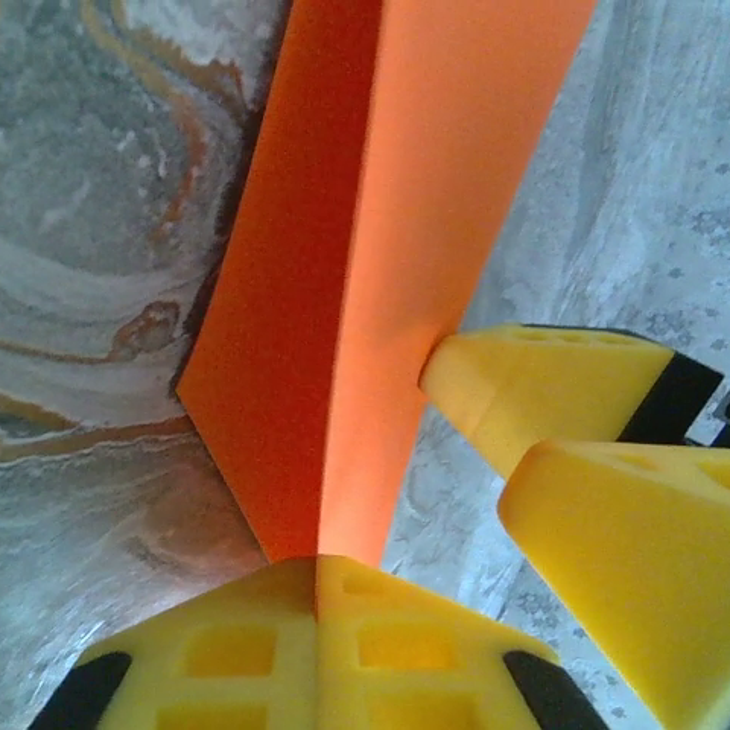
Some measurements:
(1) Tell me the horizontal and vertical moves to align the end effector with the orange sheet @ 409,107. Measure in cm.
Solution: 1.6 cm right, 6.8 cm up
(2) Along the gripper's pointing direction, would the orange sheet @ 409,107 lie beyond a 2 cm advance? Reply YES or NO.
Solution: YES
